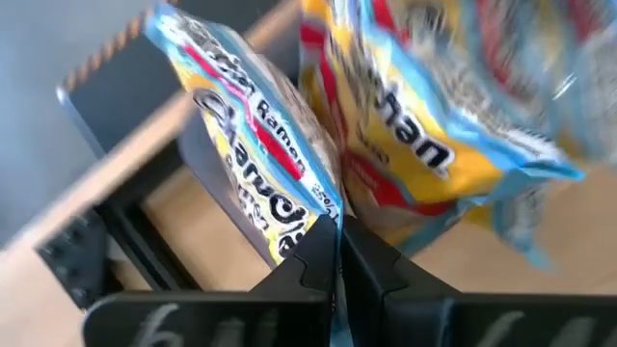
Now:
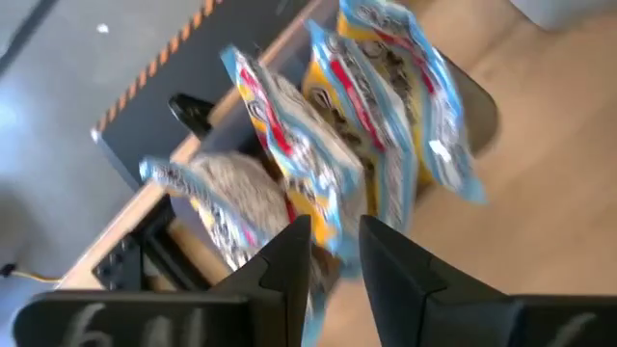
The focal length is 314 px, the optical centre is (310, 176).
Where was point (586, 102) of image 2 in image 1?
out of view
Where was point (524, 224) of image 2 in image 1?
[574, 238]
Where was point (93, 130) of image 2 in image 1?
[58, 89]
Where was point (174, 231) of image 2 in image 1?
[152, 210]
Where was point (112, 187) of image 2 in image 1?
[74, 155]
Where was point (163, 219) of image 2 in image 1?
[137, 192]
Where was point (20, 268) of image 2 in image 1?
out of view
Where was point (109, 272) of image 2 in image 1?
[62, 253]
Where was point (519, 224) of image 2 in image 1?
[567, 237]
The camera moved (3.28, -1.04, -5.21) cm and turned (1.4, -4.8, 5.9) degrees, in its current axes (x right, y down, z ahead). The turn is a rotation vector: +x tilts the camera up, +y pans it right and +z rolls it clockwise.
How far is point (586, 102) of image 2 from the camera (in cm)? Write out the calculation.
Match in image 1: out of view, so can't triangulate
Depth by eye ≈ 24.2 cm
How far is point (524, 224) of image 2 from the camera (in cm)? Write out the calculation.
Match in image 1: (574, 238)
Lens distortion: small
Corrected for the turn = (574, 238) rotated by (-1.4, 4.8, -5.9) degrees = (630, 220)
Shift in x = 630 - 524 = 106 px
Pixels from centre = 630 - 310 = 320 px
Depth = (focal length * move right - pixels from centre * move ahead) / shift = (314 * 3.28 - 320 * (-5.21)) / 106 = (1029.92 - (-1667.2)) / 106 = 2697.12 / 106 = 25.4 cm
